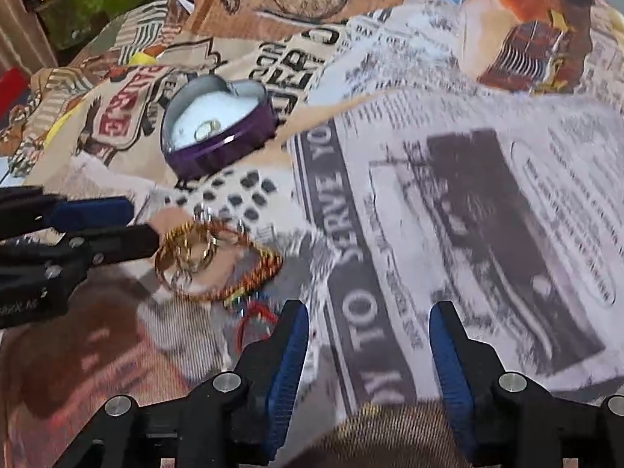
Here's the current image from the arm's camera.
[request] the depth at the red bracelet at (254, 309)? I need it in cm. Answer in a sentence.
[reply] The image puts the red bracelet at (254, 309) at a depth of 16.6 centimetres.
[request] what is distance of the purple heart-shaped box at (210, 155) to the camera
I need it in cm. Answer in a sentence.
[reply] The depth of the purple heart-shaped box at (210, 155) is 27.0 centimetres.
